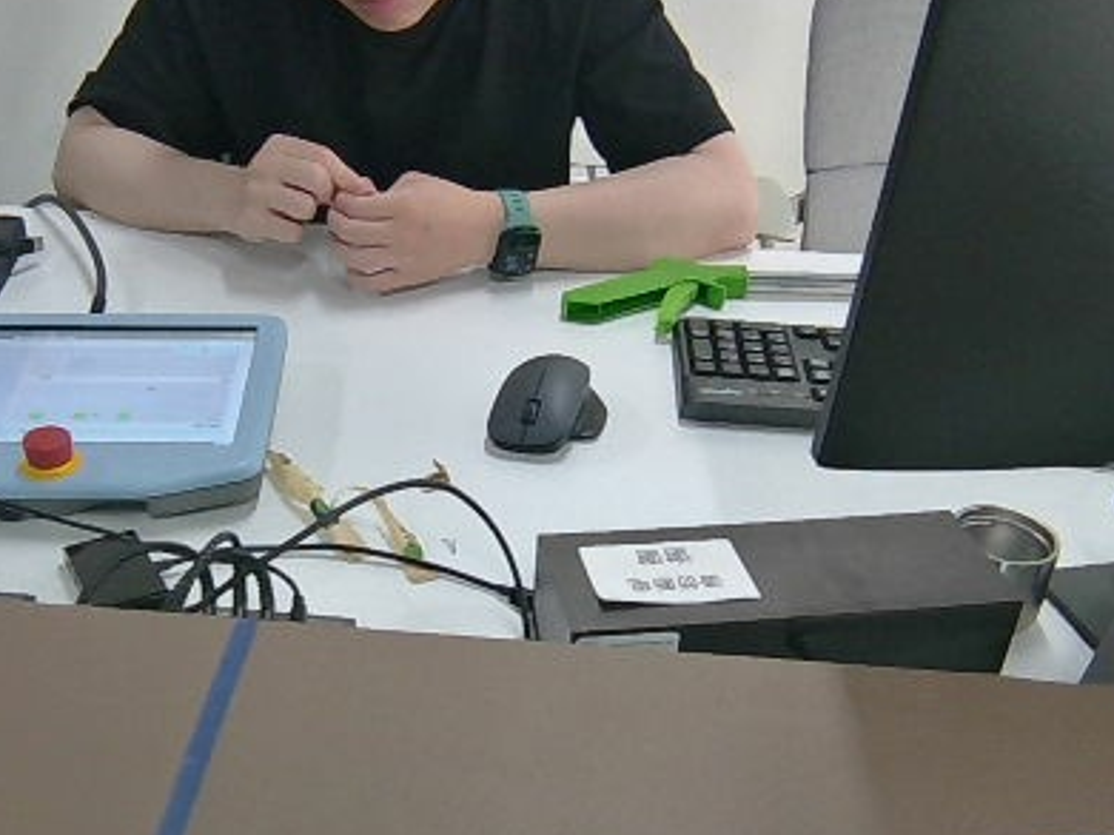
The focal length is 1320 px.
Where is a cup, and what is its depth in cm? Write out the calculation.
Pixel: (1024, 551)
Endpoints: (993, 505), (1045, 596)
Span in pixels = sqrt((1045 - 993)**2 + (596 - 505)**2) = 105 px
True span ~ 5.7 cm
Depth = focal length * true span / span in pixels = 1320 * 5.7 / 105 = 71.7 cm
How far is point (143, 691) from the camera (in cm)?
52.0
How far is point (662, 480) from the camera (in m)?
0.850
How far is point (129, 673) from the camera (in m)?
0.528
